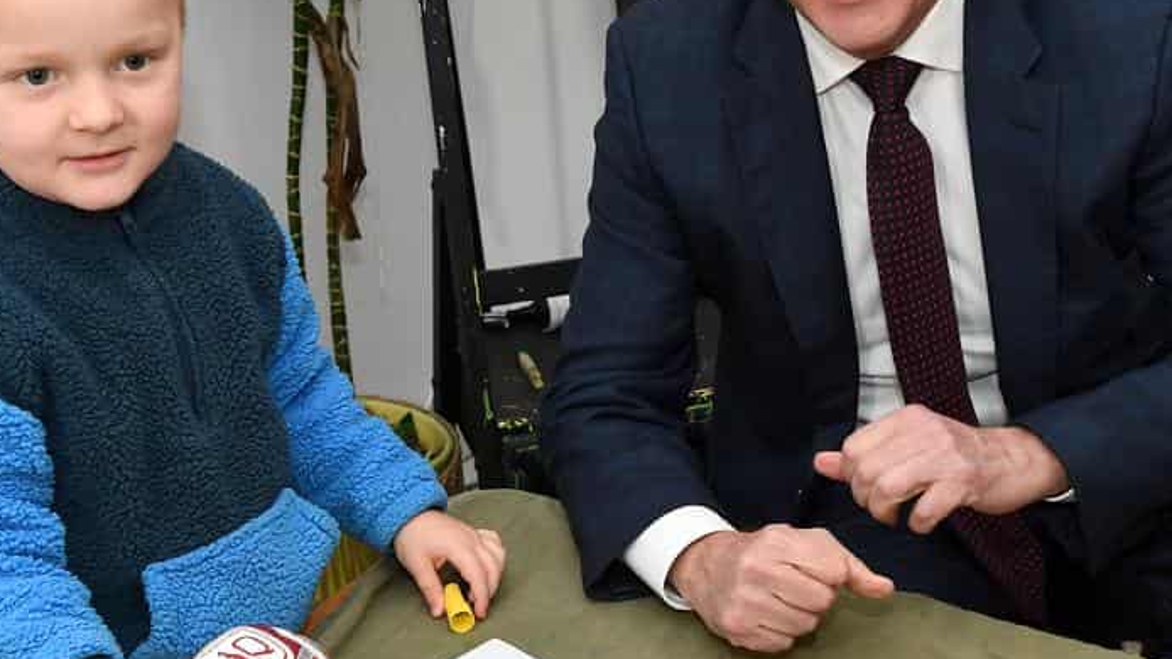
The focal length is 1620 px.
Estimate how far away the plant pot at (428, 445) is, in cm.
220.3
